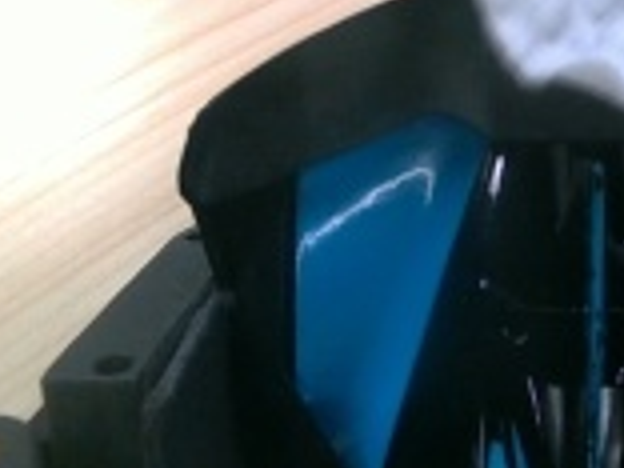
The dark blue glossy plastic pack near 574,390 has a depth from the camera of 7.3 cm.
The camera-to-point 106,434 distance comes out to 7.1 cm.
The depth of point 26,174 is 26.3 cm.
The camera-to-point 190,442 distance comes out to 7.7 cm.
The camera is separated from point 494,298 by 7.4 cm.
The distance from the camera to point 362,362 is 7.8 cm.
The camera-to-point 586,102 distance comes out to 6.7 cm.
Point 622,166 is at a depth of 6.8 cm.
